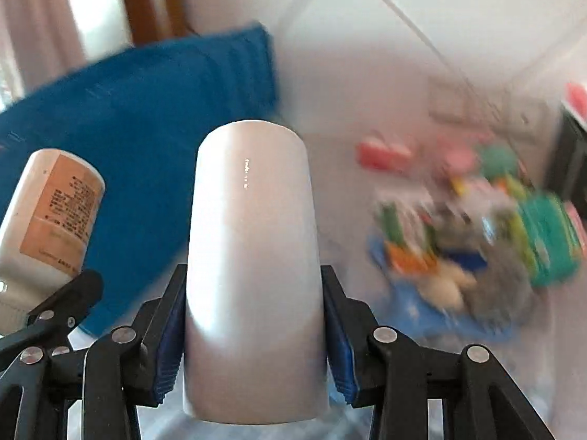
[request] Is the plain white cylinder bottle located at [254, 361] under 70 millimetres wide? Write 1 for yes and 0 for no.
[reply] 1
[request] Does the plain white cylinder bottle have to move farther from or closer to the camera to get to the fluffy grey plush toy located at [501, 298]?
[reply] Farther
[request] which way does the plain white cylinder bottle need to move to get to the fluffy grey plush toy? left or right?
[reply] Right
